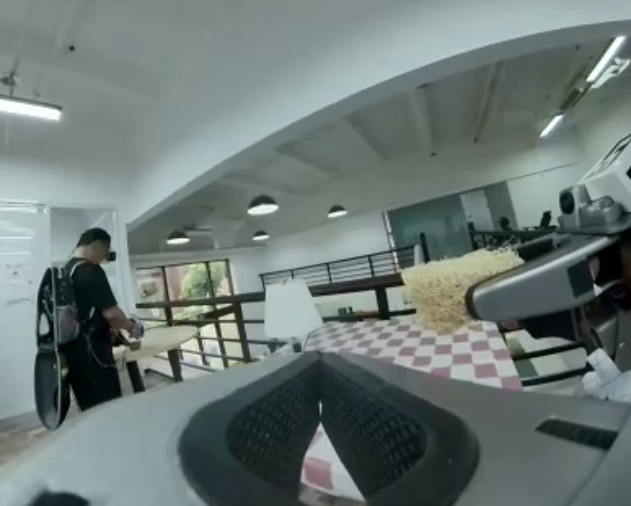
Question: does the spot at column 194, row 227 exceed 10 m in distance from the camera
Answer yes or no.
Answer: no

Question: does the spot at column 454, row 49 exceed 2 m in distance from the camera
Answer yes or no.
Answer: no

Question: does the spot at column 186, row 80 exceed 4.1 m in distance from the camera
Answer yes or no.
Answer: no

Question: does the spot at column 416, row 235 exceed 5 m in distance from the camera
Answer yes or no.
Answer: yes

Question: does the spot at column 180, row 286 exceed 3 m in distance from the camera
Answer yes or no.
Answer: yes

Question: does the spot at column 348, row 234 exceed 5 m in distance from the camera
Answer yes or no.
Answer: yes

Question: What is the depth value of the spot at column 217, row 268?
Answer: ~8.32 m

